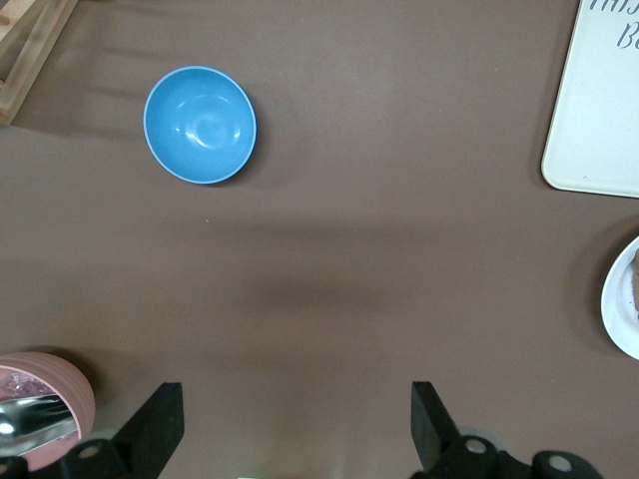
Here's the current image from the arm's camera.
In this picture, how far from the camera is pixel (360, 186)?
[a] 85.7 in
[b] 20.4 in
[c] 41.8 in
[b]
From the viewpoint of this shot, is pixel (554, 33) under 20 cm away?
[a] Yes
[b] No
[b]
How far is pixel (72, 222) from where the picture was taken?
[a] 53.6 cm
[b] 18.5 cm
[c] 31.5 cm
[a]
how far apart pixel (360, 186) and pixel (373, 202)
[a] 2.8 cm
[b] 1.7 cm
[a]
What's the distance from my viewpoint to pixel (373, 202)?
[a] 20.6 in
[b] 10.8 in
[a]
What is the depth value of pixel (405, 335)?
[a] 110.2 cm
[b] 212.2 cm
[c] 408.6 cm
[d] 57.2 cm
[d]
